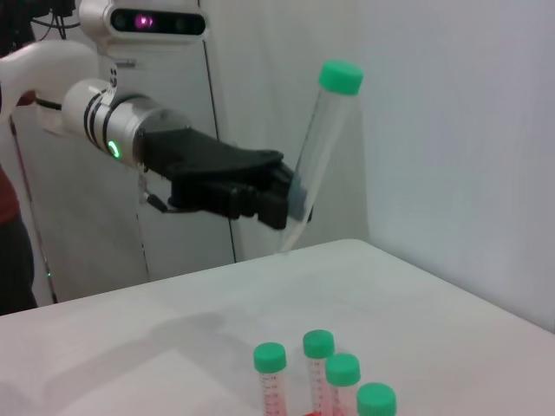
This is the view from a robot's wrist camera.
The point at 72,156 is farther from the camera than the point at 483,325 by 1.28 m.
The camera's distance to the point at 277,82 comes out to 1.44 m.
The camera depth at the point at 230,57 is 1.74 m.
From where the picture was taken, the point at 460,342 is about 0.58 m away.
In camera coordinates, the point at 321,223 has a depth of 1.32 m.
The point at 429,354 and the point at 72,156 are 1.65 m apart.
Relative to the camera, the point at 429,354 sits at a depth of 0.56 m.
